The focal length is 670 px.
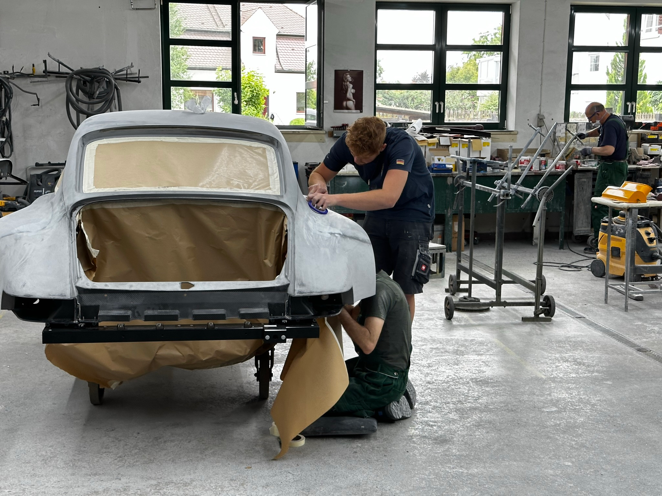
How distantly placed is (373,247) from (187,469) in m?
1.89

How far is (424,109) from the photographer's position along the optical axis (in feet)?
33.7

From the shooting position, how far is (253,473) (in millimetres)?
3057

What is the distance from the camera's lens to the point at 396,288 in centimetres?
352

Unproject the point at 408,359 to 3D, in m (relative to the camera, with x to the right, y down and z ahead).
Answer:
(0.41, 0.59, 3.57)

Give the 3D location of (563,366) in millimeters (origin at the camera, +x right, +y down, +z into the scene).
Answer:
(1582, 806, 4586)

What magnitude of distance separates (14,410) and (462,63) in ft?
27.4

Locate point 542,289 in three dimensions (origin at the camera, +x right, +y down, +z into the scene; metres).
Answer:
(1.80, 0.36, 5.74)

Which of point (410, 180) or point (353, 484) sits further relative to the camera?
point (410, 180)

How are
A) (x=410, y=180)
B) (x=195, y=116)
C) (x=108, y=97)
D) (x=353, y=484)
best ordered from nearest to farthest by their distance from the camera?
(x=353, y=484), (x=195, y=116), (x=410, y=180), (x=108, y=97)

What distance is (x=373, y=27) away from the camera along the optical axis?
9539 millimetres

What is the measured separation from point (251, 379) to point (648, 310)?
12.8ft

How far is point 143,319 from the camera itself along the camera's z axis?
2.90m

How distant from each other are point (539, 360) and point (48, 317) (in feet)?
10.7

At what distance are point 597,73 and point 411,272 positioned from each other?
7677 millimetres

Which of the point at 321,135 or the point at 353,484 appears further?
the point at 321,135

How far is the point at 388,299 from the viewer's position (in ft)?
11.2

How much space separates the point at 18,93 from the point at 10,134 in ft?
2.03

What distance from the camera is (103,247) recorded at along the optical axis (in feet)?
11.7

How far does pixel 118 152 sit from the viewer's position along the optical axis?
3398 mm

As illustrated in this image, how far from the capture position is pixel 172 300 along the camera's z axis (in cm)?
295

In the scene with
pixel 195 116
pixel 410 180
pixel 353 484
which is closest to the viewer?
pixel 353 484
